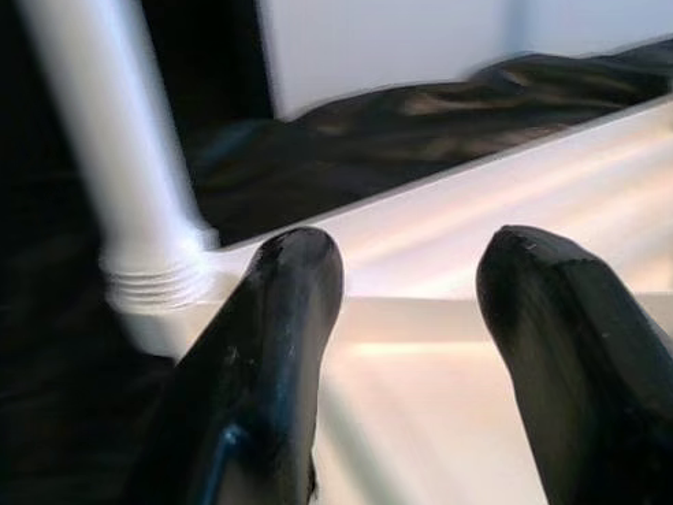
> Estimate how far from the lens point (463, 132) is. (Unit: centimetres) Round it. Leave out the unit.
51
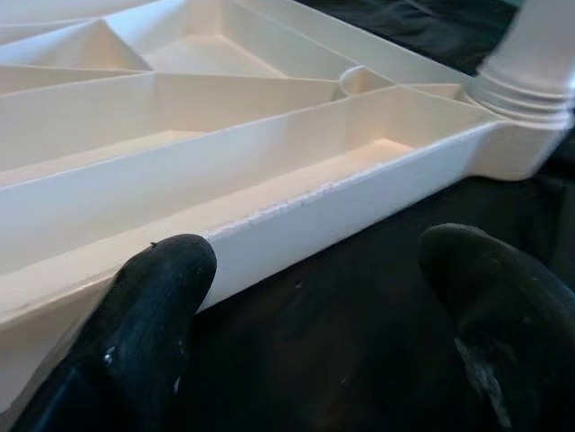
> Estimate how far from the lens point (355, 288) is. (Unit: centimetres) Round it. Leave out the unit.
15
